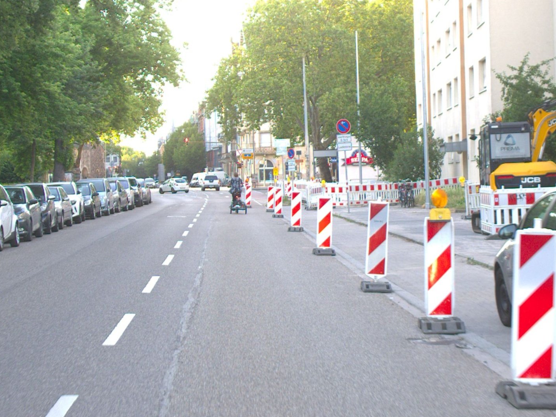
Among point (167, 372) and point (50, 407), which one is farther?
point (167, 372)

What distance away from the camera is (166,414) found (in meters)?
8.85

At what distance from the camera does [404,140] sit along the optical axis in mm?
77761

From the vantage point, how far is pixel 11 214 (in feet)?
99.1

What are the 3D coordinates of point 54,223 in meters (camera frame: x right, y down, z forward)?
(-6.22, 0.42, 37.25)

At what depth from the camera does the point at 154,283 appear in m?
19.8

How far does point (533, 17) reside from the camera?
175 ft

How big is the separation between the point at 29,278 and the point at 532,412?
12361mm

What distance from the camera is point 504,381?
10.3m

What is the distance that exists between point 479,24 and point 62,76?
19219 mm

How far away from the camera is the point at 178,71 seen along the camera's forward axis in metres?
79.1

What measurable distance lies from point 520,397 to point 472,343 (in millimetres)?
3811

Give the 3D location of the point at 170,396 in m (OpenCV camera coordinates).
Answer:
(-0.79, 1.37, 9.79)

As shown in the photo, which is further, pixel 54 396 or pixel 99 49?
pixel 99 49

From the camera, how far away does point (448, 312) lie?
1417 cm

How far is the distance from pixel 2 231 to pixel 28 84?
2596 centimetres

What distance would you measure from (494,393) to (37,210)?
25594mm

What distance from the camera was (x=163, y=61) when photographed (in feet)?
258

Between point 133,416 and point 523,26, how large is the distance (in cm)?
4663

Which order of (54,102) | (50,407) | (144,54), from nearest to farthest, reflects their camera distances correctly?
1. (50,407)
2. (54,102)
3. (144,54)

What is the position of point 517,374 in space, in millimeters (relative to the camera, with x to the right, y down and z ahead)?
(1928, 1331, 10872)

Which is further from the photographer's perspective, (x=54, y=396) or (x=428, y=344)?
(x=428, y=344)

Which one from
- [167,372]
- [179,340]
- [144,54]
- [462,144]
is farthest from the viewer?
[144,54]
